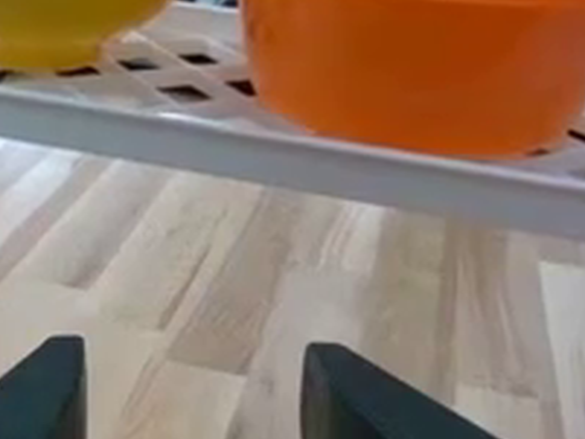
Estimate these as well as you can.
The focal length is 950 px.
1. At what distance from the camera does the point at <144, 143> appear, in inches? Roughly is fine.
10 in
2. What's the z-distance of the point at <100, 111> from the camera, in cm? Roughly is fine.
26 cm
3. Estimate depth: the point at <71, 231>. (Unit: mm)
522 mm
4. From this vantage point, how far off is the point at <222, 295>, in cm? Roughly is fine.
48 cm
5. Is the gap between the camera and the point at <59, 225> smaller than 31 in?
yes
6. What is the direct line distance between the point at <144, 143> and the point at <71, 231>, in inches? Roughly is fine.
11 in
